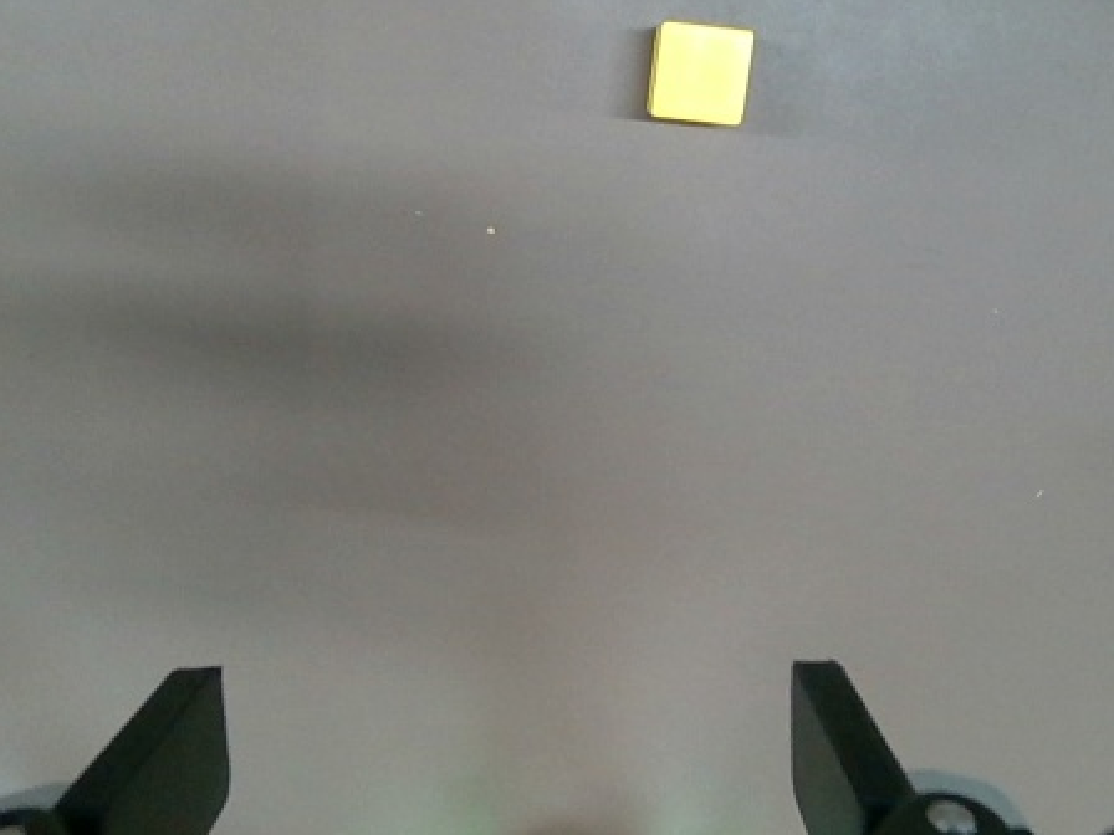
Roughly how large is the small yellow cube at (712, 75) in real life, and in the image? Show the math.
Actual size: about 5.1 cm
Edge pixels: (651, 68), (747, 79)
Apparent size = sqrt((747 - 651)^2 + (79 - 68)^2) = 97 px
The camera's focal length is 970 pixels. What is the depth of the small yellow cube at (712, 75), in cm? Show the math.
Distance from the camera = focal length * actual size / apparent size = 970 * 5.1 / 97 = 51.0 cm
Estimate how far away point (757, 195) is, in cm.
57.2
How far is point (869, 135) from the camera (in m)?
0.56
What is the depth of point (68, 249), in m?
0.59
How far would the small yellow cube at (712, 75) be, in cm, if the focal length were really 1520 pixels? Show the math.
Distance from the camera = focal length * actual size / apparent size = 1520 * 5.1 / 97 = 79.9 cm
